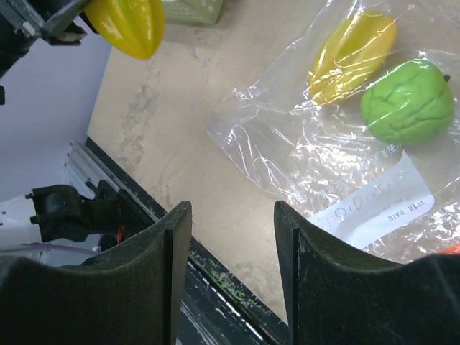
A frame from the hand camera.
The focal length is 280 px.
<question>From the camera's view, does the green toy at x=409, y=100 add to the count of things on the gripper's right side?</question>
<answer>yes</answer>
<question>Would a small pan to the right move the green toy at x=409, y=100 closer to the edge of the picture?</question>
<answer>no</answer>
